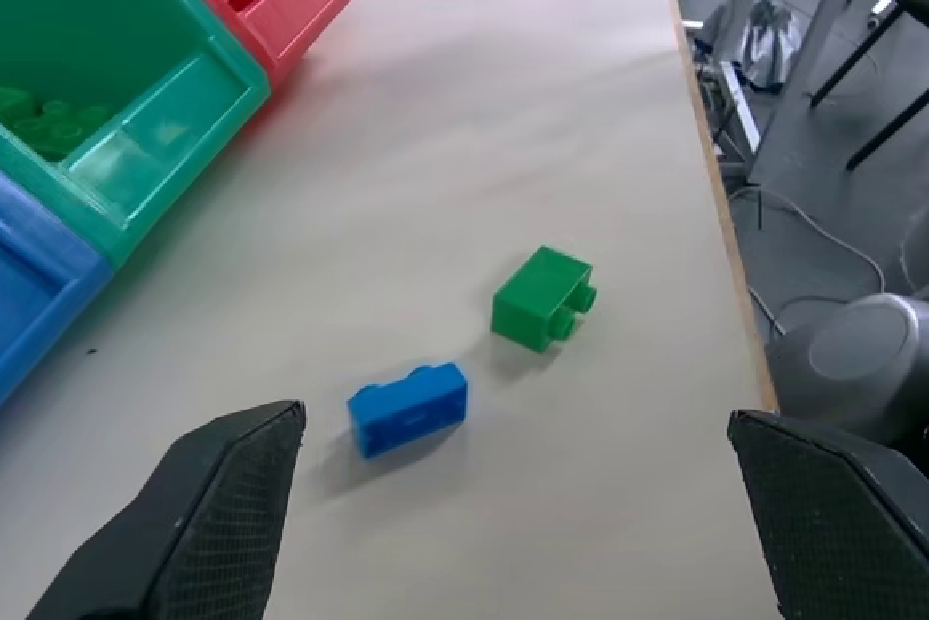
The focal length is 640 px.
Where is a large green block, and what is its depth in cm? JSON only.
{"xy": [542, 297], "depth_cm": 19.4}
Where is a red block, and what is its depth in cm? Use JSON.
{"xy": [277, 31], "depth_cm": 26.7}
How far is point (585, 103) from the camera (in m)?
0.31
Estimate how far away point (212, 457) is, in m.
0.07
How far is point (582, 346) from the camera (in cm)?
19.8
